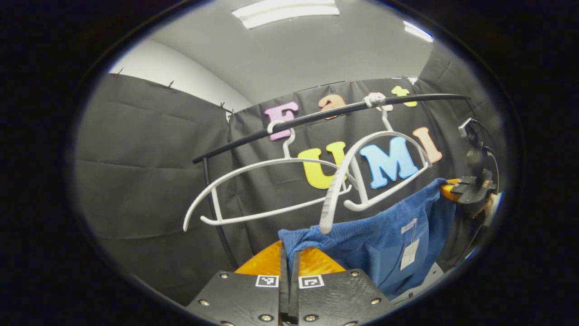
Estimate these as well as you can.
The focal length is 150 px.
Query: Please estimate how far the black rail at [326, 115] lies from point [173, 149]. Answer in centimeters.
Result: ~84.8 cm
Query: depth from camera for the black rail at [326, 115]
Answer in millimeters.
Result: ~258 mm
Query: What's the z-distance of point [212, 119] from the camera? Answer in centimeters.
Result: ~102.4 cm
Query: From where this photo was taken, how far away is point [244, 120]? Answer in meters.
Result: ~1.146 m
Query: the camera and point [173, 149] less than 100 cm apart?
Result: Yes
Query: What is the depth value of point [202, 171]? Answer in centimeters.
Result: ~80.1 cm
